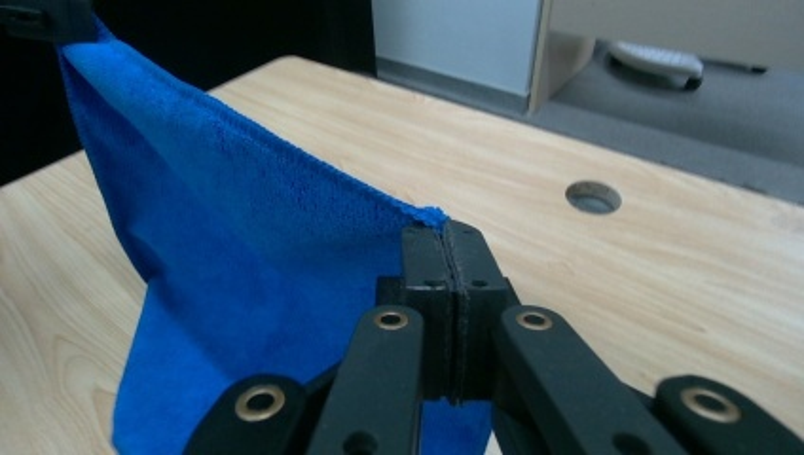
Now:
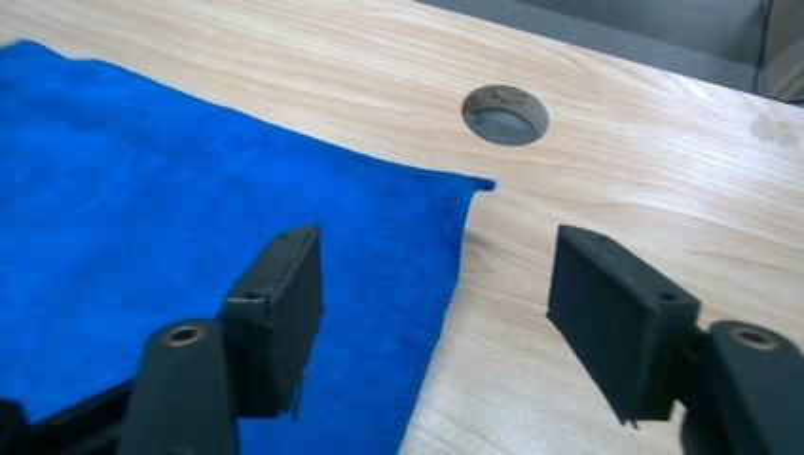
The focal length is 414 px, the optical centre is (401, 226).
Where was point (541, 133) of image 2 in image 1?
[616, 210]
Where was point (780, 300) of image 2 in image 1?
[764, 315]
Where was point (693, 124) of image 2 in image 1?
[725, 213]
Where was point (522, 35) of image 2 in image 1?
[611, 153]
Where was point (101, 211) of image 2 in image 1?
hidden
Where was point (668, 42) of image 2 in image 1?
[800, 167]
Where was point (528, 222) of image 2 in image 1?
[599, 254]
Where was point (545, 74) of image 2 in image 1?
[623, 177]
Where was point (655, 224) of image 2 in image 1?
[683, 265]
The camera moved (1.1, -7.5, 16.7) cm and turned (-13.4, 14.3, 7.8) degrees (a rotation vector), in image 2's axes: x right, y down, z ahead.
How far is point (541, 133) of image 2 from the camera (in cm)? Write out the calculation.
In image 1: (616, 210)
Lens distortion: small
Without the rotation = (616, 210) rotated by (13.4, -14.3, -7.8) degrees = (493, 95)
Shift in x = 493 - 541 = -48 px
Pixels from centre = 493 - 401 = 92 px
Depth = (focal length × move right - pixels from centre × move ahead) / shift = (414 × 1.1 - 92 × 16.7) / (-48) = (455.4 - 1536.4) / (-48) = -1081 / (-48) = 22.5 cm
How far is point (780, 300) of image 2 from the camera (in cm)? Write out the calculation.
In image 1: (764, 315)
Lens distortion: small
Without the rotation = (764, 315) rotated by (13.4, -14.3, -7.8) degrees = (610, 175)
Shift in x = 610 - 780 = -170 px
Pixels from centre = 610 - 401 = 209 px
Depth = (focal length × move right - pixels from centre × move ahead) / shift = (414 × 1.1 - 209 × 16.7) / (-170) = (455.4 - 3490.3) / (-170) = -3034.9 / (-170) = 17.9 cm
